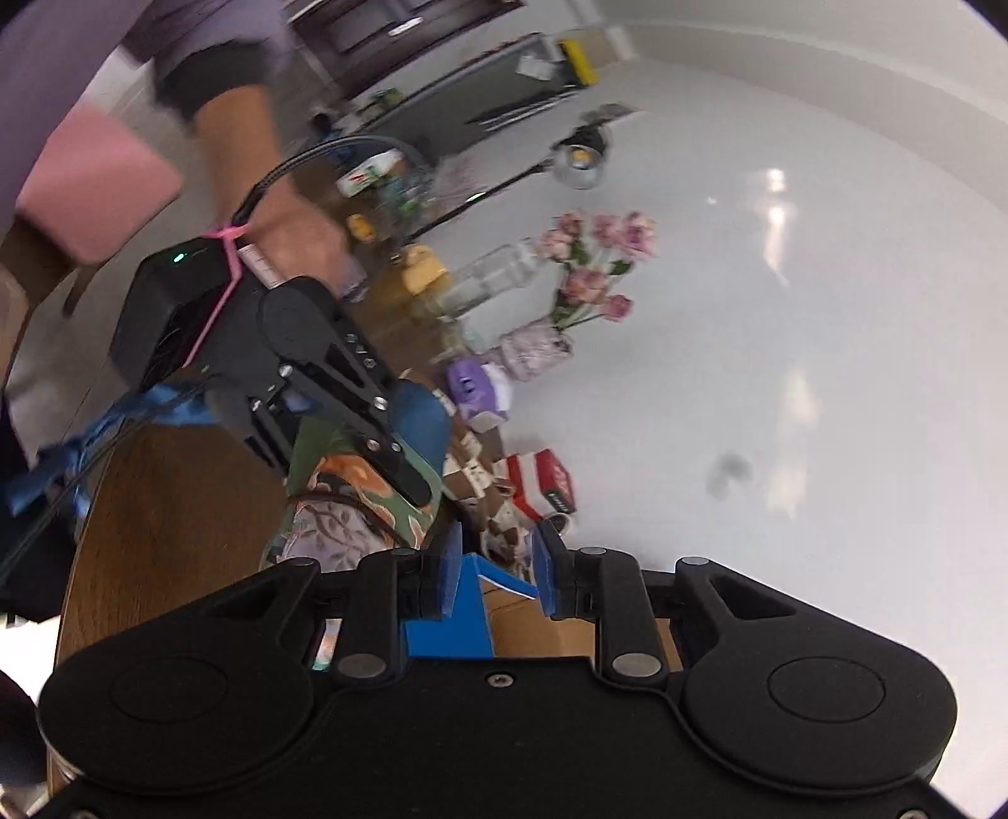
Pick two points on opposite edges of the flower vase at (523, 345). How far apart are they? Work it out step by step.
Physical span ≈ 12.2 cm
Edges: (514, 329), (540, 373)
Span in the image = √((540 - 514)² + (373 - 329)²) = 51 px
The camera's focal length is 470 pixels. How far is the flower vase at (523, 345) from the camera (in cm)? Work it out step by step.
Depth = focal length × physical span / span in the image = 470 × 12.2 / 51 = 112.4 cm
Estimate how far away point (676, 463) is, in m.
0.876
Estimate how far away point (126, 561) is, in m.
0.226
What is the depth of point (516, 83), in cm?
247.0
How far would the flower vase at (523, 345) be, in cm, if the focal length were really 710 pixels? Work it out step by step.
Depth = focal length × physical span / span in the image = 710 × 12.2 / 51 = 169.8 cm
